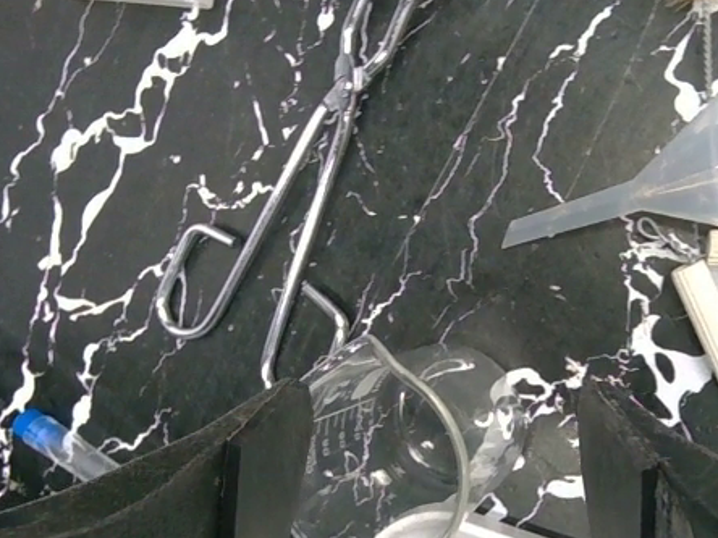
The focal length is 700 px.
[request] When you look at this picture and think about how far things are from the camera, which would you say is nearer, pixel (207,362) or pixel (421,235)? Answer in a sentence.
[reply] In this photo, of pixel (207,362) and pixel (421,235), the one closer to the camera is pixel (421,235).
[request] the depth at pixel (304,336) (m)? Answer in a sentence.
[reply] The estimated depth of pixel (304,336) from the camera is 0.268 m.
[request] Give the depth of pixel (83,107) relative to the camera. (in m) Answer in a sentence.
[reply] The scene depth at pixel (83,107) is 0.318 m.
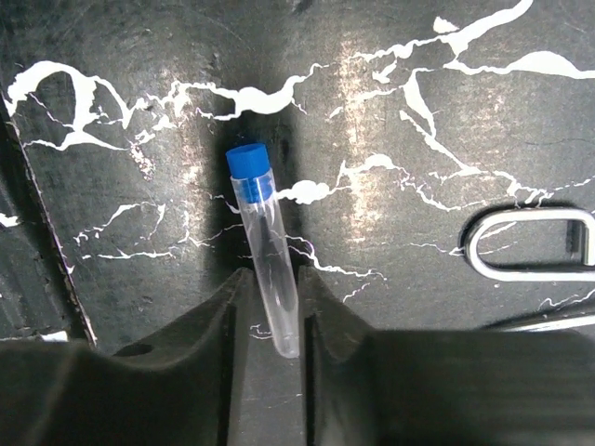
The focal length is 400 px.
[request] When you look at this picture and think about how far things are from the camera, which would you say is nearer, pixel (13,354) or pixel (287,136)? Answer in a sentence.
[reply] In this photo, of pixel (13,354) and pixel (287,136), the one closer to the camera is pixel (13,354).
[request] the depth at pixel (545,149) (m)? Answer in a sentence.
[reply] The estimated depth of pixel (545,149) from the camera is 0.140 m.
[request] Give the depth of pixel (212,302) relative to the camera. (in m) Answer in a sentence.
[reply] The scene depth at pixel (212,302) is 0.104 m.
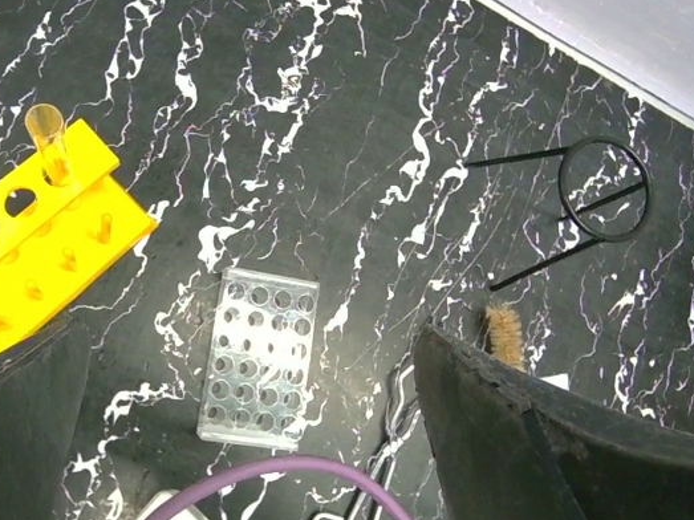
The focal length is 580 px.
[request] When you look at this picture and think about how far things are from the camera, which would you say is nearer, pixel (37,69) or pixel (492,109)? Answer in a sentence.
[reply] In this photo, of pixel (37,69) and pixel (492,109), the one closer to the camera is pixel (37,69).
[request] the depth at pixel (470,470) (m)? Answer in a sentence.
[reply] The estimated depth of pixel (470,470) from the camera is 0.117 m.
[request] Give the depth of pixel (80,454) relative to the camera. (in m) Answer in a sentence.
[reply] The scene depth at pixel (80,454) is 0.409 m.
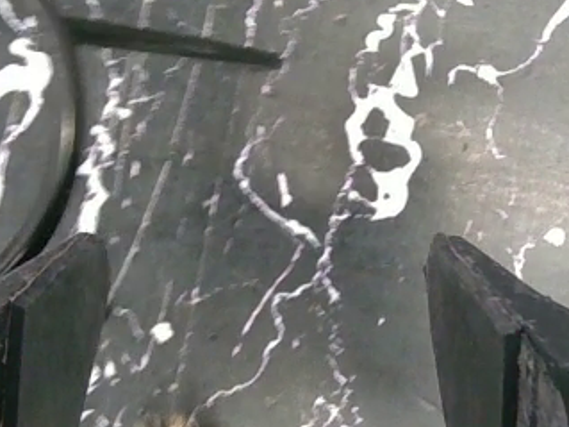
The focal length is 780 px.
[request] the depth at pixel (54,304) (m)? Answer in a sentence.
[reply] The estimated depth of pixel (54,304) from the camera is 0.119 m.
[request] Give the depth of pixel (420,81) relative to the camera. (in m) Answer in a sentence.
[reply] The scene depth at pixel (420,81) is 0.254 m.
